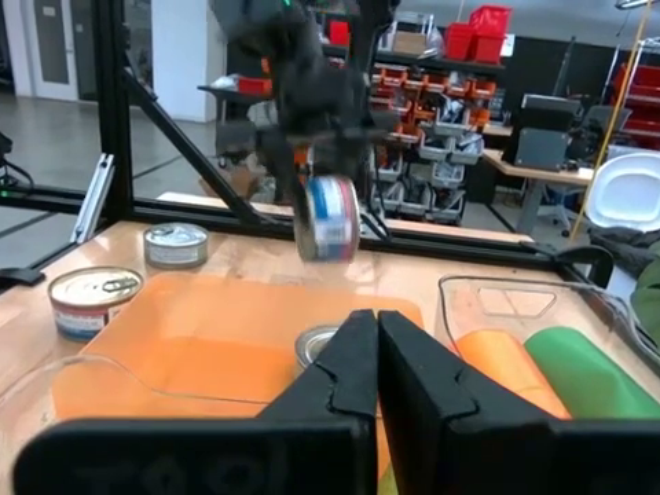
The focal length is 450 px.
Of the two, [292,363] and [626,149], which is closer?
[292,363]

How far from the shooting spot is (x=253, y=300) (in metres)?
0.454

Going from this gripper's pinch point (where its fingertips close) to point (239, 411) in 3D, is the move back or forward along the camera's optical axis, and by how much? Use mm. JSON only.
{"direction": "forward", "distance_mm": 249}

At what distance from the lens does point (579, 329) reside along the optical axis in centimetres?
54.2

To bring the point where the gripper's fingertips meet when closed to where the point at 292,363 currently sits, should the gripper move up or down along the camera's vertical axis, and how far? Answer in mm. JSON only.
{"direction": "down", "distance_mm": 93}

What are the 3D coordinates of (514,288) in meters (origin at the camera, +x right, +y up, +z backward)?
(0.267, -0.059, -0.644)

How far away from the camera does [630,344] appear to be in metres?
0.511

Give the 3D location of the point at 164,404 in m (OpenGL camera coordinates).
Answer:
(-0.134, -0.128, -0.358)

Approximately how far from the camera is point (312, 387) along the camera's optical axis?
0.067m

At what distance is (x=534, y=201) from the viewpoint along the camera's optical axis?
2341 millimetres

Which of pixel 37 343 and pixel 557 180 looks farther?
pixel 557 180

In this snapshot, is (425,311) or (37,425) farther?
(425,311)

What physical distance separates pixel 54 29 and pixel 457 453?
4.570 m

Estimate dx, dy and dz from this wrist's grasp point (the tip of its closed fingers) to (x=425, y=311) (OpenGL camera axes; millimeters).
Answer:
(112, -62, -456)

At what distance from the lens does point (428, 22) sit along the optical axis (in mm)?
2271

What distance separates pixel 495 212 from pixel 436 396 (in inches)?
140.04

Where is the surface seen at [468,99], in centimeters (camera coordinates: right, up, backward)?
(62.0, 66.3, -200.5)

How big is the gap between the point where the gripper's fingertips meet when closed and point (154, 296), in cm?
35.1

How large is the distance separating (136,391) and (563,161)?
88.23 inches

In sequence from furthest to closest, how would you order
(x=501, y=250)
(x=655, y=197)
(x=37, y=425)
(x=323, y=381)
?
1. (x=655, y=197)
2. (x=501, y=250)
3. (x=37, y=425)
4. (x=323, y=381)

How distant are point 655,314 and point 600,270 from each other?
42.5 cm

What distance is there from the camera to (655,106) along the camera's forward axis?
140.72 inches

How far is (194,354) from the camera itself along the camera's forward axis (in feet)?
1.382

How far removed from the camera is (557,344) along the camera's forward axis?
406 mm

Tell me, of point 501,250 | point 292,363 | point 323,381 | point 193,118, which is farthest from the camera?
point 193,118

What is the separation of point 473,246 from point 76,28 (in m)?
4.087

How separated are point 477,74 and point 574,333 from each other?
6.006 ft
